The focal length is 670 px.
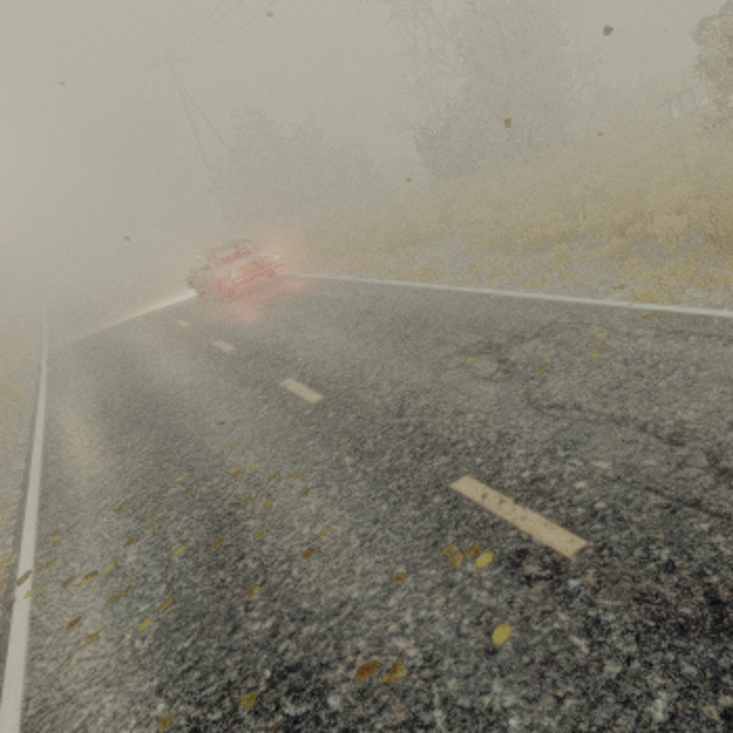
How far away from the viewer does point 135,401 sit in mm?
12748

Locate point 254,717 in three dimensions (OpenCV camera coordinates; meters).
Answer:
(-0.64, 2.06, 4.40)

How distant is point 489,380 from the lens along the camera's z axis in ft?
24.4

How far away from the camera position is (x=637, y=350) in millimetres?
6775

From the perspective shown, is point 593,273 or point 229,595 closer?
point 229,595

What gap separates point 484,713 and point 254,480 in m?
4.23

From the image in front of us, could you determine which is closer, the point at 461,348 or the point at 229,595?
the point at 229,595

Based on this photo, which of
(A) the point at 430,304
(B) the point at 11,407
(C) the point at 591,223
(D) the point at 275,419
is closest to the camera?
(D) the point at 275,419

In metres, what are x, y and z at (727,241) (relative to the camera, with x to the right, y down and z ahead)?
(4.91, -1.70, 8.53)

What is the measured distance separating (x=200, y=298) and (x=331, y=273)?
5362mm

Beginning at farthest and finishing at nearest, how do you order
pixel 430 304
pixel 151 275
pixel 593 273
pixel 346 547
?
pixel 151 275
pixel 430 304
pixel 593 273
pixel 346 547

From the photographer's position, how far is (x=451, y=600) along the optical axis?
4.52m

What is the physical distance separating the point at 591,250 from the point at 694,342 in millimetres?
5476

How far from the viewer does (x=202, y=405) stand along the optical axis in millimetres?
10787

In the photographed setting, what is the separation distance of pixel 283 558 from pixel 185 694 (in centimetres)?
123

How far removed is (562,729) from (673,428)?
105 inches

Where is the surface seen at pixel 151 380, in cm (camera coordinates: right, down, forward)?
(-414, 17, 1373)

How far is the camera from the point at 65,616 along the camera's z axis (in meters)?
6.60

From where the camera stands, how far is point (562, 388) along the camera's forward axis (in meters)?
6.59

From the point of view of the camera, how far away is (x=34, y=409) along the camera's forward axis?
16230 millimetres

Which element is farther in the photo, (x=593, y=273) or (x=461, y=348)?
(x=593, y=273)

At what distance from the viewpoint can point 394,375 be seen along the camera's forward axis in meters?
8.70
